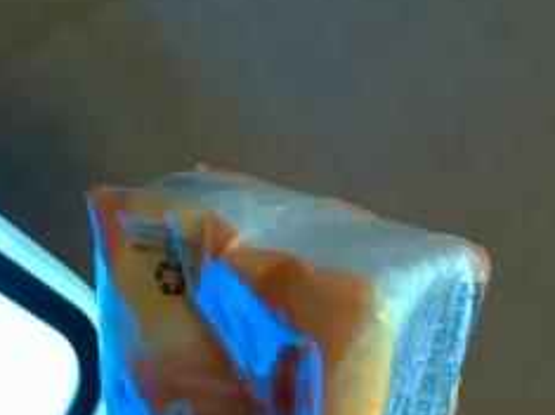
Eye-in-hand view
Depth order question: does the spot at x=10, y=288 come after the spot at x=197, y=55 going away from the camera?
Nope.
What's the distance to the spot at x=50, y=213 from the camera position? I need it in centimetres.
About 22 cm.
What's the camera depth reading for the spot at x=227, y=69? I need it in centimetres.
Its depth is about 18 cm.
Depth to the spot at x=38, y=159, please. I need it in centimetres.
The depth is 21 cm.
